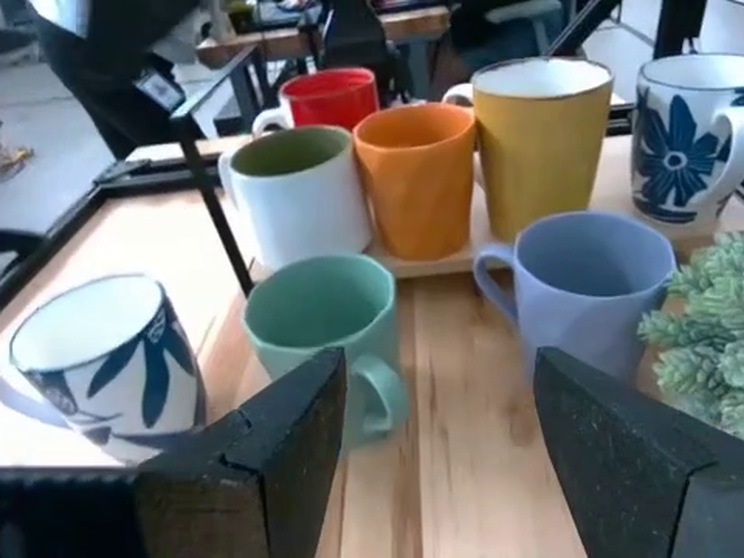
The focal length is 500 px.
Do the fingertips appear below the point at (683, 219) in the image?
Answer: yes
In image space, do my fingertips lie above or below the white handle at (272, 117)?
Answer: below
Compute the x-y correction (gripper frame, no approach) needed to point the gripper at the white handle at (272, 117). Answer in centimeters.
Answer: 12.7 centimeters left, 4.3 centimeters up
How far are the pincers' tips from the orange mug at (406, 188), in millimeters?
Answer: approx. 254 millimeters
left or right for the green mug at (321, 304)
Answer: left
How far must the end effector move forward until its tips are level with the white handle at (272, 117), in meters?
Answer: approx. 0.372 meters
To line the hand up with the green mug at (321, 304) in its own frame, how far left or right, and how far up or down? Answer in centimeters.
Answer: 6.3 centimeters left, 7.1 centimeters down
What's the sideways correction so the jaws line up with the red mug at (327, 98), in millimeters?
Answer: 77 millimeters left
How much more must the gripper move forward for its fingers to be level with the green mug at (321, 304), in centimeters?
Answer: approx. 21.0 centimeters
